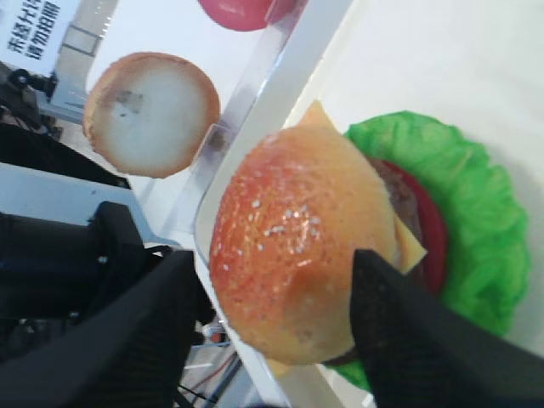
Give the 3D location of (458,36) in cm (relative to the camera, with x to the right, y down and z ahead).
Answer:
(8.8, -7.4, 20.0)

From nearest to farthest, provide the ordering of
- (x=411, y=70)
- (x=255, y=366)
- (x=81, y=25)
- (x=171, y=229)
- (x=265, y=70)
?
1. (x=411, y=70)
2. (x=255, y=366)
3. (x=265, y=70)
4. (x=171, y=229)
5. (x=81, y=25)

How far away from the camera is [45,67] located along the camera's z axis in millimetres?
2826

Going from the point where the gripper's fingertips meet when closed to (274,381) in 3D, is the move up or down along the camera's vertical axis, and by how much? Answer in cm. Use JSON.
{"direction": "down", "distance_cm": 7.5}

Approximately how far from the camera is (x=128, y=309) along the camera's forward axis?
84 millimetres

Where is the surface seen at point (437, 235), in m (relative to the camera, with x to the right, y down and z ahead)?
(0.061, 0.017, 0.157)

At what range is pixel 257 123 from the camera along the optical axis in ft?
0.92

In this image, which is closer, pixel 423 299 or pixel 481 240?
pixel 423 299

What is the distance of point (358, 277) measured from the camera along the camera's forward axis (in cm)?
11.1

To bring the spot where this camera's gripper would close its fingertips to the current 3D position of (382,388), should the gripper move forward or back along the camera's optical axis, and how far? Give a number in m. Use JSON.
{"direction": "back", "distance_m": 0.027}

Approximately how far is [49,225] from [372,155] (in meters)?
0.36

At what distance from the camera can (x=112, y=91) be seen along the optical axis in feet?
0.92

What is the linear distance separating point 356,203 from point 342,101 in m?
0.13

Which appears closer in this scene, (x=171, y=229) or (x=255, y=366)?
(x=255, y=366)

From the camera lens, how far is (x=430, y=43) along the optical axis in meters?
0.21

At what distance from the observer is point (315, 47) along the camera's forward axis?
265 millimetres

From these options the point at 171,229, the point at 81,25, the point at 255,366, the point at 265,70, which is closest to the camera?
the point at 255,366

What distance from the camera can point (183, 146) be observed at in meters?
0.31

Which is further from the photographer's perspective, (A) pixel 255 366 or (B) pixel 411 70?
(A) pixel 255 366

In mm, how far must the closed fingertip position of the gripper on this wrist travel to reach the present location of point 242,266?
19

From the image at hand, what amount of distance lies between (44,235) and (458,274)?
15.28 inches

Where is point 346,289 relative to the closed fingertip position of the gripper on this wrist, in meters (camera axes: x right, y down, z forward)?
(0.023, 0.005, 0.006)

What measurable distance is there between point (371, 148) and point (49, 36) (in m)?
3.13

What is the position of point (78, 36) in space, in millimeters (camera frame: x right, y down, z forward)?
(-1372, -1080, 2933)

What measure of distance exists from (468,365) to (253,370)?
0.21m

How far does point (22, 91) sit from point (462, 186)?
124.4cm

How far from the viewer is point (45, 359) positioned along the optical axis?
0.07 m
